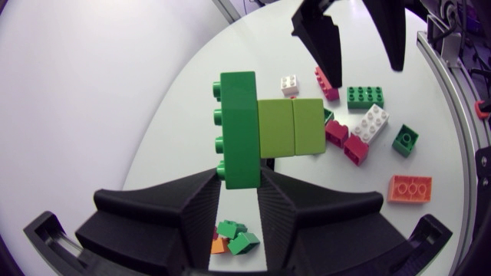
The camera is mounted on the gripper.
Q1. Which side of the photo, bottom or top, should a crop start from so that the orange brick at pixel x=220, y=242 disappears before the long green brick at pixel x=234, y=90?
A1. bottom

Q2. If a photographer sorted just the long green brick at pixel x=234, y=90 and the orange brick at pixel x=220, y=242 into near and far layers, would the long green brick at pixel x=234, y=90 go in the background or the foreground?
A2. the foreground

